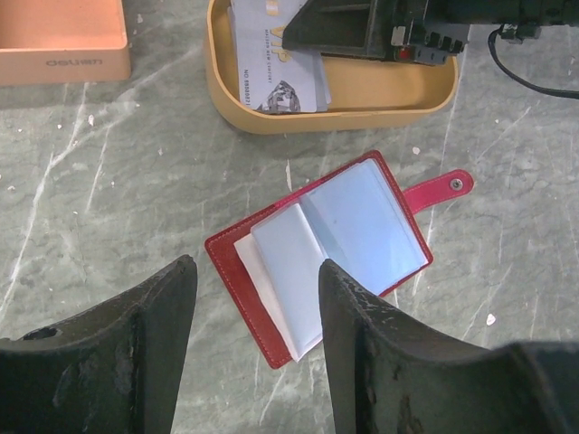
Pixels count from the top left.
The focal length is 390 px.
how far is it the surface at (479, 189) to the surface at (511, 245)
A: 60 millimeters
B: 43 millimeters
A: 60 millimeters
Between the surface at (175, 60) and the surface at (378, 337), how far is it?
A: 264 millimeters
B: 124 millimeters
A: 264 millimeters
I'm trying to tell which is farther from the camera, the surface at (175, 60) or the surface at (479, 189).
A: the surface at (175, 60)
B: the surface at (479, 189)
B: the surface at (479, 189)
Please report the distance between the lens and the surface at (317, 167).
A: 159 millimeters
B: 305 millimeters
B: 305 millimeters
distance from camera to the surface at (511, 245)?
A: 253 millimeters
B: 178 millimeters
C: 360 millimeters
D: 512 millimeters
C: 360 millimeters
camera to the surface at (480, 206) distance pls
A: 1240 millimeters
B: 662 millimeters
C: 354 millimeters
C: 354 millimeters
